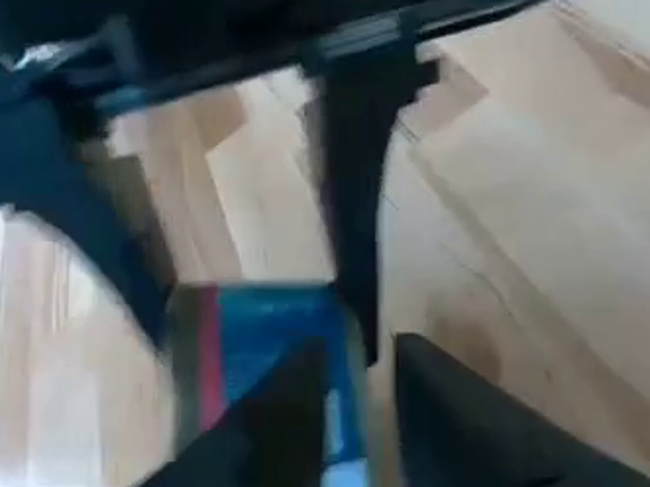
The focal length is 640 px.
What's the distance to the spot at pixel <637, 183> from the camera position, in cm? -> About 21.2 cm.
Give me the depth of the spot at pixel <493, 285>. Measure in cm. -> About 21.6 cm.
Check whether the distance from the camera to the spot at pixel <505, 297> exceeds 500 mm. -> No.
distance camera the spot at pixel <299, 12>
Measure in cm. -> About 15.0 cm.
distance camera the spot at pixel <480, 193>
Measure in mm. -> About 243 mm.
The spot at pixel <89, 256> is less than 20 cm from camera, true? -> Yes.
